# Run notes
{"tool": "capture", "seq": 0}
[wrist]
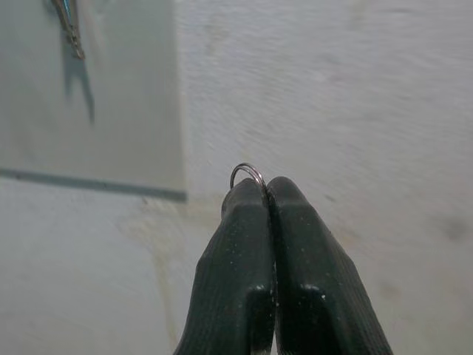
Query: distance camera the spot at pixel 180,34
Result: 6.6 in
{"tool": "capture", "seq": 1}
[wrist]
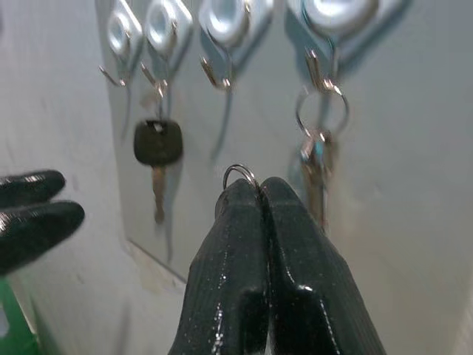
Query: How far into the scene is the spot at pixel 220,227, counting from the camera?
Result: 2.7 in
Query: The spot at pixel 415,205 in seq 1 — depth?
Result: 4.2 in
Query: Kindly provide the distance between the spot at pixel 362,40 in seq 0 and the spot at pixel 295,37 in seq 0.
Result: 1.3 in
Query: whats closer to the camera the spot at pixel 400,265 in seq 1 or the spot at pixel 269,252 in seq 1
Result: the spot at pixel 269,252 in seq 1
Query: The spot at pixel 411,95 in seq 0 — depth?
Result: 6.2 in
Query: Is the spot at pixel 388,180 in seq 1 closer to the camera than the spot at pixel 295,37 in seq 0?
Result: yes
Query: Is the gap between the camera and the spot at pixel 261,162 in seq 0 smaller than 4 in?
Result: no
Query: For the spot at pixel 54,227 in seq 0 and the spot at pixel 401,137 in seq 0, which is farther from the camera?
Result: the spot at pixel 54,227 in seq 0
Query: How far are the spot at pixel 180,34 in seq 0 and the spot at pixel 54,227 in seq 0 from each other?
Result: 8.0 in
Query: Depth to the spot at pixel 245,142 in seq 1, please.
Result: 6.4 in
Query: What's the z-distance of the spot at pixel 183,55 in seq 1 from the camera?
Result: 7.2 in
